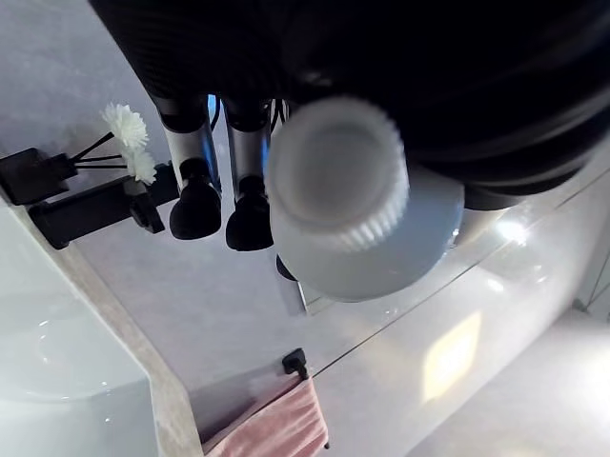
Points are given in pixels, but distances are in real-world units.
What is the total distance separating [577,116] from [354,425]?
0.987 metres

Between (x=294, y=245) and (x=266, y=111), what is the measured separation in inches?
3.21

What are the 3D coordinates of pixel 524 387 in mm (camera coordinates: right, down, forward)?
(904, 646, 1221)

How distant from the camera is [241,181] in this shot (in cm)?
14.2

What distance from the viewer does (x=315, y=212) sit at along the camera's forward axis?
0.061 metres

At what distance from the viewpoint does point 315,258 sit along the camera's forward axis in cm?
7.2

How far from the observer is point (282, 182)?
6.4 cm

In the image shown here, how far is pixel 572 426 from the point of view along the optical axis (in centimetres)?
108.7

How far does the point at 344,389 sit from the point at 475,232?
2.667 ft

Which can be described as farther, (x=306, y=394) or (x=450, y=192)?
(x=306, y=394)

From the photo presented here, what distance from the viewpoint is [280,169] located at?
0.063 metres

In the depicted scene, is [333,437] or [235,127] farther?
[333,437]

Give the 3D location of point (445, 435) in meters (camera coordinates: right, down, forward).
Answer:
(0.516, 0.775, 1.117)

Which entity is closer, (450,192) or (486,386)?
(450,192)

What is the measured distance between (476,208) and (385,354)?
857 mm

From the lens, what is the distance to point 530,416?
1.135 m

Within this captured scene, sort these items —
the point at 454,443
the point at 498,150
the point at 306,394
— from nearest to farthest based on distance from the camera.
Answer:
the point at 498,150, the point at 306,394, the point at 454,443

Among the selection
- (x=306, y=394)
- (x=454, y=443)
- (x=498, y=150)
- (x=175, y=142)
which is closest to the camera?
(x=498, y=150)

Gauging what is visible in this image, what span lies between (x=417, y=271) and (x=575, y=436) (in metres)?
1.574

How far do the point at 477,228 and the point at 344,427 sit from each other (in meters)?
0.924

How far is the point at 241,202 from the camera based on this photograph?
13.6 cm

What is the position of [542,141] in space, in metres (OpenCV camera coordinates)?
(0.039, -0.016, 0.049)

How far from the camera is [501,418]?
1.143 meters
